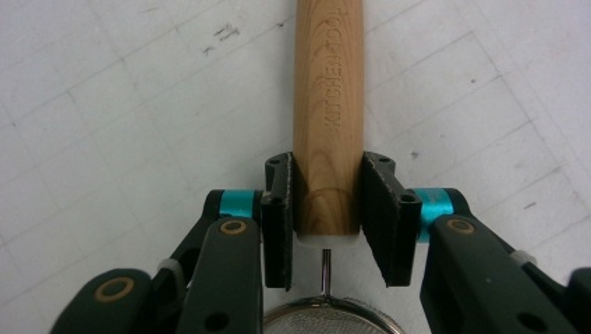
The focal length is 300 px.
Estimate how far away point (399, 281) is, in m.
0.069
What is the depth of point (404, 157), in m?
0.110
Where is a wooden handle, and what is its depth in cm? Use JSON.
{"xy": [329, 20], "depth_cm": 9.8}
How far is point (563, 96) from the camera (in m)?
0.109
